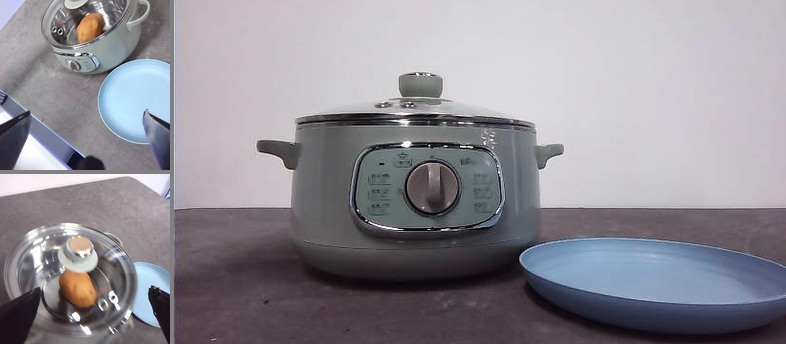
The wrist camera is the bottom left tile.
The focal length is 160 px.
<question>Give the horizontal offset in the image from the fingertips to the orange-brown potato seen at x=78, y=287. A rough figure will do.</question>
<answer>left by 3 centimeters</answer>
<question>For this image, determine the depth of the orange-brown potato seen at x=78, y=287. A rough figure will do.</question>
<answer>roughly 32 centimeters</answer>
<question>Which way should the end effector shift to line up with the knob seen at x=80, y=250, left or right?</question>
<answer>left</answer>
